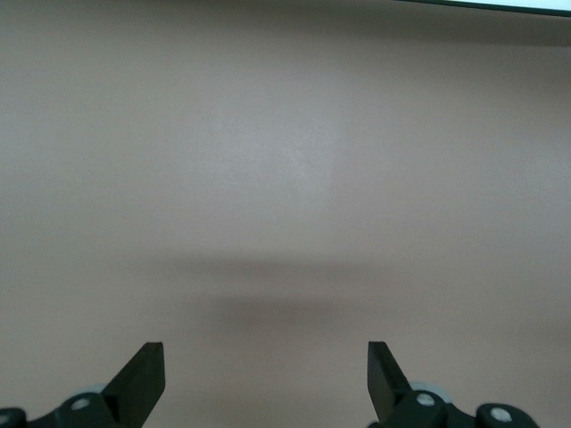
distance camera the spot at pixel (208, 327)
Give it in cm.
The spot at pixel (208, 327) sits about 55.2 cm away.
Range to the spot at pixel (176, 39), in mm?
529 mm or so.
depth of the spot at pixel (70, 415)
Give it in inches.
It's 3.9 in away.
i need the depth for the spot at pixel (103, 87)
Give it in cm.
52.8 cm or so.
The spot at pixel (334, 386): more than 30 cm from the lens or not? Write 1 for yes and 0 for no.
1
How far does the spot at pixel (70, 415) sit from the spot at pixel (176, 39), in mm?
They're about 555 mm apart.
